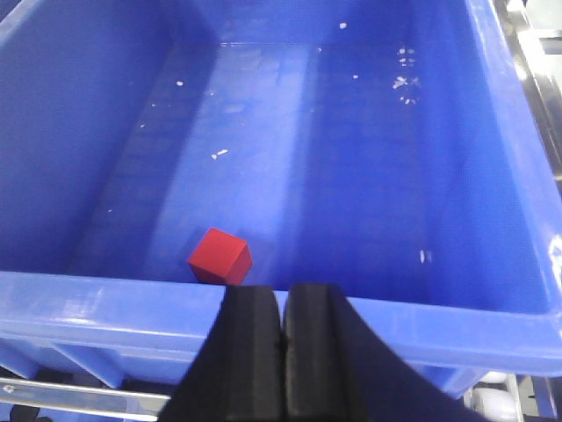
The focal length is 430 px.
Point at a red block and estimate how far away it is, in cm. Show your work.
Pixel: (219, 257)
Edges: (196, 248), (246, 273)
Apparent size = sqrt((246 - 196)**2 + (273 - 248)**2) = 56 px
Physical size ~ 4.7 cm
Depth = focal length * physical size / apparent size = 430 * 4.7 / 56 = 36.1 cm
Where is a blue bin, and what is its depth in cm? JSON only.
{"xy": [492, 331], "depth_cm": 15.9}
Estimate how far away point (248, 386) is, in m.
0.074
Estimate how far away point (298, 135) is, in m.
0.470
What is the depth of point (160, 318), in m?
0.169
